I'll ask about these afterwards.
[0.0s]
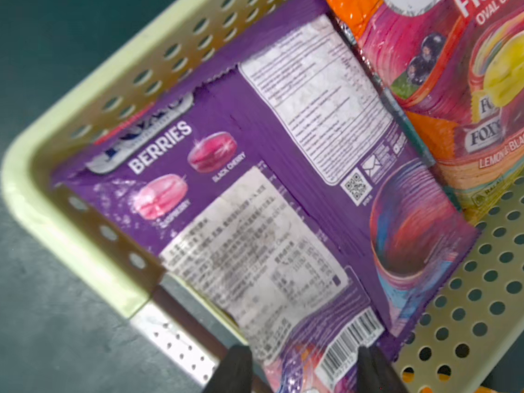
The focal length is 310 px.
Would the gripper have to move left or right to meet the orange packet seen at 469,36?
Right.

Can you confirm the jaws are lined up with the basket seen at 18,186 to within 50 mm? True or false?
False.

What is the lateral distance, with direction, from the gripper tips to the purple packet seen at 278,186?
Left 10 mm.

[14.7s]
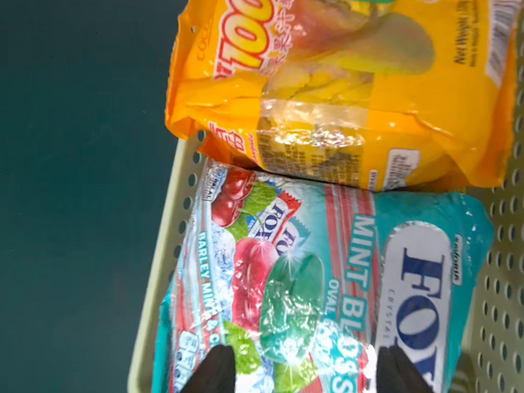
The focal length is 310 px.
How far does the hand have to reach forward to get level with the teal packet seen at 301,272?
53 mm.

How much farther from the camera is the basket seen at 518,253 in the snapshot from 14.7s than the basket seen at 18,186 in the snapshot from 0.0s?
67 mm.

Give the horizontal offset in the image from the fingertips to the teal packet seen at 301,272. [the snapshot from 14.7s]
Right 1 mm.

